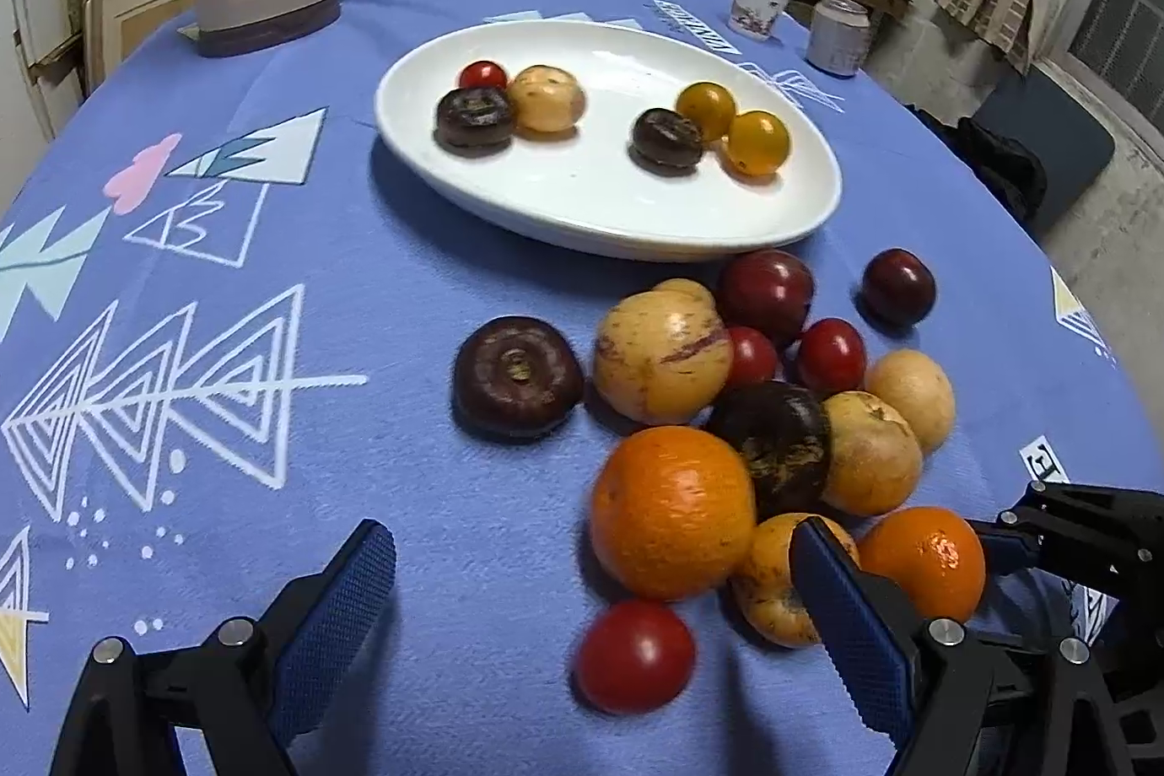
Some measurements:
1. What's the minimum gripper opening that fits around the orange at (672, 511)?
About 44 mm.
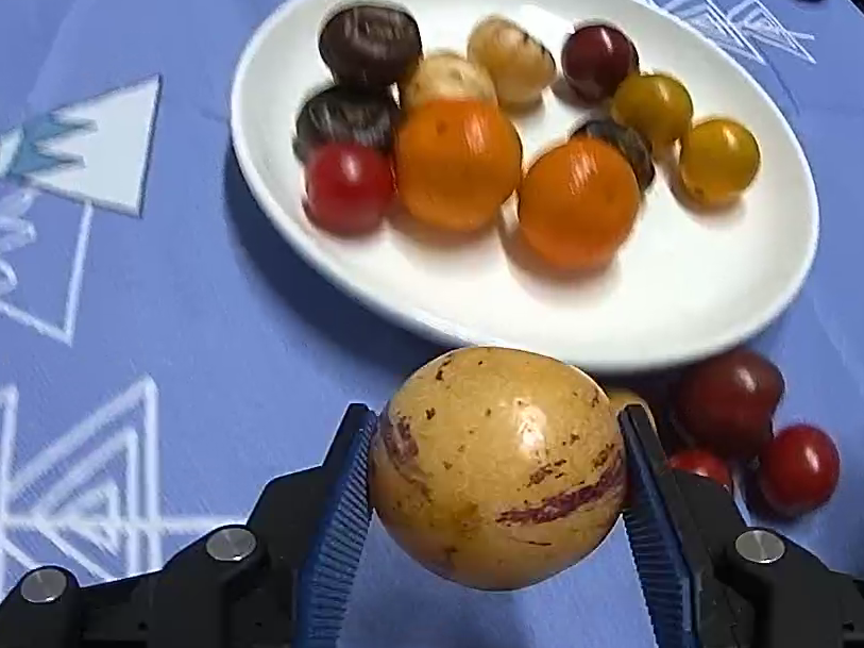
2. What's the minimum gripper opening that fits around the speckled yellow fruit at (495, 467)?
About 43 mm.
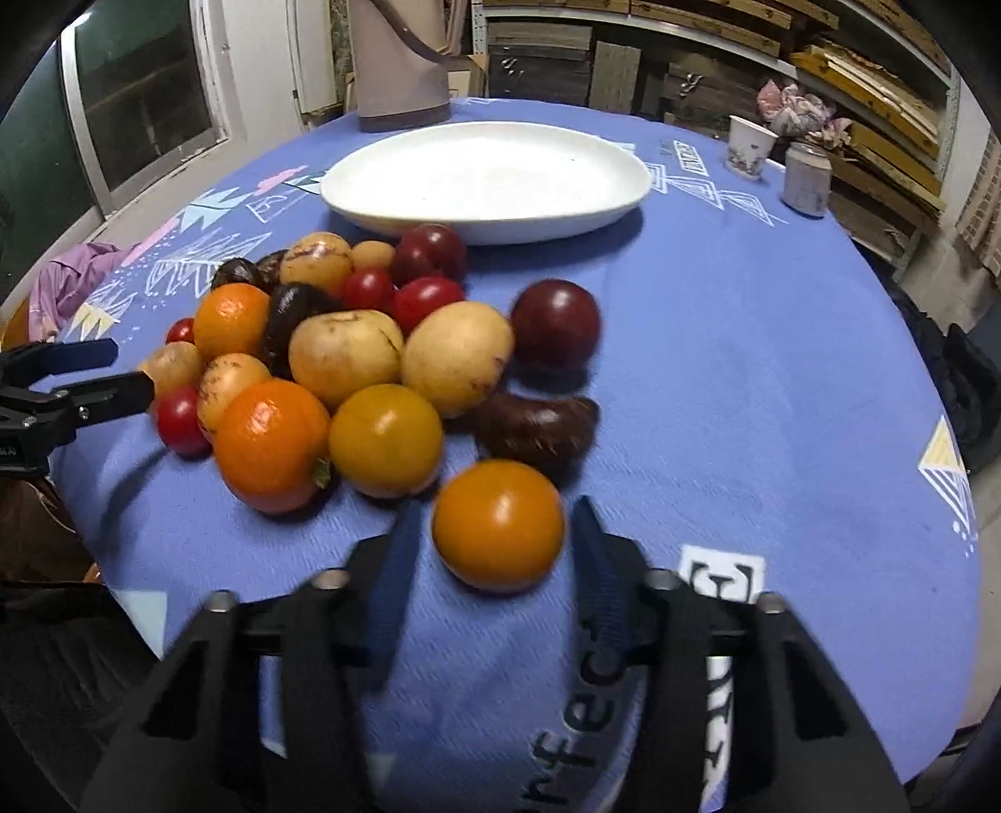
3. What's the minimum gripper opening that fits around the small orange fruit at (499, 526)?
About 37 mm.
